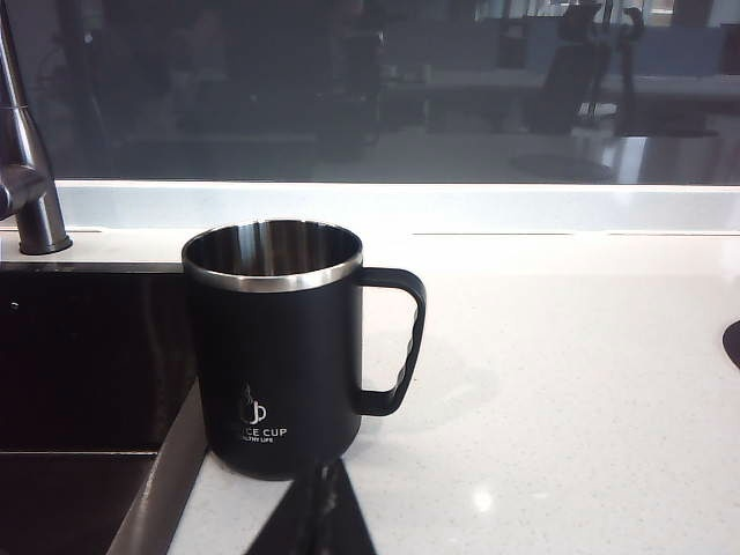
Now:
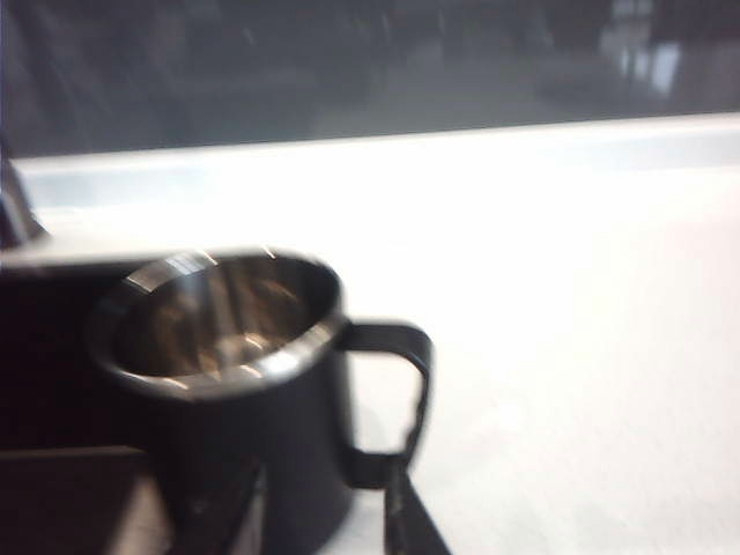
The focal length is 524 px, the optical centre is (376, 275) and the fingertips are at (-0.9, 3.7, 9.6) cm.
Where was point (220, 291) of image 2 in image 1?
[267, 239]
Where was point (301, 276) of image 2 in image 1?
[328, 236]
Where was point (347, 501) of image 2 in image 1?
[352, 421]
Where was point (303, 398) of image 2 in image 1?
[327, 310]
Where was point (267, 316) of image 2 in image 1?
[300, 259]
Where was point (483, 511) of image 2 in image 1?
[459, 446]
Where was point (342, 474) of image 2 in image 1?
[349, 398]
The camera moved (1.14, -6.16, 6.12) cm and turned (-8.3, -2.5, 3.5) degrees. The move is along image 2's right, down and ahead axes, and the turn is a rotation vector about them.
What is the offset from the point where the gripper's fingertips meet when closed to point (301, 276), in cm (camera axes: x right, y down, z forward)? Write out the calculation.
Same point in image 1: (328, 236)
Lens distortion: small
Without the rotation = (328, 236) rotated by (8.3, 2.5, -3.5) degrees = (346, 161)
Shift in y = 161 − 276 = -115 px
Pixels from centre = 161 − 275 = -114 px
Depth = (focal length × move down − pixels from centre × move ahead) / shift = (524 × (-6.16) − (-114) × 6.12) / (-115) = (-3227.84 − (-697.68)) / (-115) = -2530.16 / (-115) = 22.0 cm
Right of the camera = (x − centre x) × depth / focal length = (301 − 376) × 22.0 / 524 = -3.1 cm
Down from the camera = (y − centre y) × depth / focal length = (276 − 275) × 22.0 / 524 = 0.0 cm
Offset = (right, down, depth) − fingertips = (-3.1, 0.0, 22.0) − (-0.9, 3.7, 9.6) = (-2.2, -3.7, 12.4) cm
Would the fingertips close on that exact spot? no
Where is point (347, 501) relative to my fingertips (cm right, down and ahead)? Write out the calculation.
Same point in image 1: (352, 421)
Lens distortion: small
Without the rotation = (352, 421) rotated by (8.3, 2.5, -3.5) degrees = (382, 342)
Shift in y = 342 − 501 = -159 px
Pixels from centre = 342 − 275 = 67 px
Depth = (focal length × move down − pixels from centre × move ahead) / shift = (524 × (-6.16) − 67 × 6.12) / (-159) = (-3227.84 − 410.04) / (-159) = -3637.88 / (-159) = 22.9 cm
Right of the camera = (x − centre x) × depth / focal length = (347 − 376) × 22.9 / 524 = -1.3 cm
Down from the camera = (y − centre y) × depth / focal length = (501 − 275) × 22.9 / 524 = 9.9 cm
Offset = (right, down, depth) − fingertips = (-1.3, 9.9, 22.9) − (-0.9, 3.7, 9.6) = (-0.4, 6.2, 13.3) cm
Would the fingertips close on that exact spot? no
